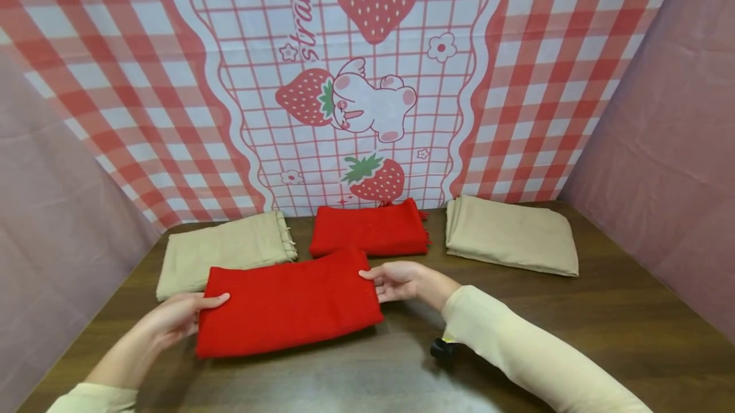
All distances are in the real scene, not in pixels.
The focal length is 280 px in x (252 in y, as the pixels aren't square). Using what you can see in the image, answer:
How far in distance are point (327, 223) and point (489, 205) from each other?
363 millimetres

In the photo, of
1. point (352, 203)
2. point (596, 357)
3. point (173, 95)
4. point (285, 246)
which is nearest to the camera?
point (596, 357)

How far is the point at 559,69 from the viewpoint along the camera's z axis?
502 millimetres

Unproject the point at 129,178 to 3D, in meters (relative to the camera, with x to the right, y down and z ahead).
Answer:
(-0.482, -0.063, 0.580)

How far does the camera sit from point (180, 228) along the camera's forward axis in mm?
679

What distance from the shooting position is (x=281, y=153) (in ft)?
1.854

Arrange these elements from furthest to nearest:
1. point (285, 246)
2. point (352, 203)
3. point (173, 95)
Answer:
point (352, 203), point (285, 246), point (173, 95)

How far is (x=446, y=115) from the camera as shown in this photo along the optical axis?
21.18 inches

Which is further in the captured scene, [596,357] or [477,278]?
[477,278]

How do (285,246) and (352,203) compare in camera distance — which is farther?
(352,203)

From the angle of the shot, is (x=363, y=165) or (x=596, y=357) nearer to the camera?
(x=596, y=357)

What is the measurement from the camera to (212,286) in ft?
1.437

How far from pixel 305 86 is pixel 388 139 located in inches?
7.64

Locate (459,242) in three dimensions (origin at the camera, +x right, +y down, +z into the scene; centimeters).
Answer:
(19.7, 8.2, 56.0)

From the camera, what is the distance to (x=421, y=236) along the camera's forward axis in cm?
56.4

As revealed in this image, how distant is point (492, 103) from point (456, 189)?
22.4cm

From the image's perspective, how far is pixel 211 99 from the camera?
47.3 centimetres

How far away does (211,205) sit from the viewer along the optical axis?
658 millimetres

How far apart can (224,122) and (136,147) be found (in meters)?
0.206

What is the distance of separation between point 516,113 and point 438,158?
0.562ft

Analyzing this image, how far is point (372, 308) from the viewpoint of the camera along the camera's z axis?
0.426 m

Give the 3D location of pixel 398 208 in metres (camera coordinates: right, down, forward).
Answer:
(0.086, 0.006, 0.638)

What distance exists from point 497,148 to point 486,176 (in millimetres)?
78
